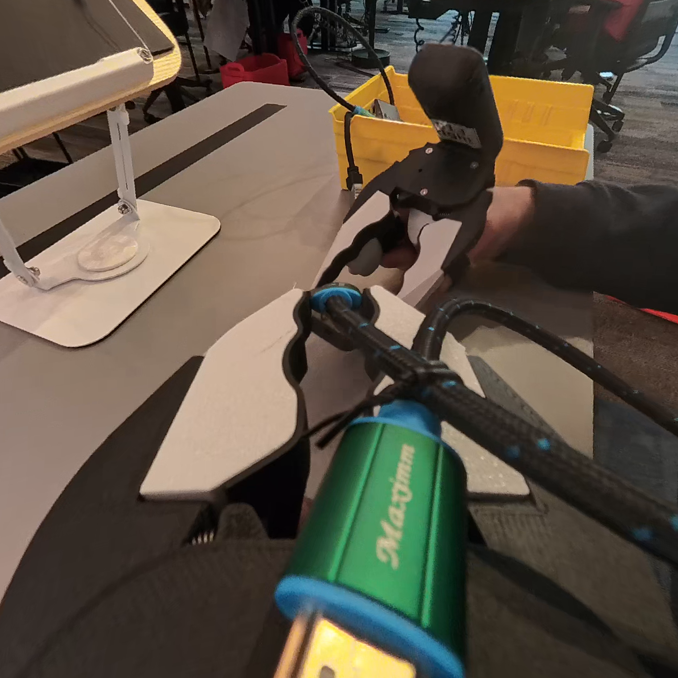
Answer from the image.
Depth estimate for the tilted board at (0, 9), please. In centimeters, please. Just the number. 25.4
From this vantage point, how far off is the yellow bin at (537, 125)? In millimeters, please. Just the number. 498
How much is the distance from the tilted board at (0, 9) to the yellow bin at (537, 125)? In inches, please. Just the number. 23.3
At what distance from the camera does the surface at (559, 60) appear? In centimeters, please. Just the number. 224.7
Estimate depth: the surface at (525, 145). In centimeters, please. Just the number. 35.1
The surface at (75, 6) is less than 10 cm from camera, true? no
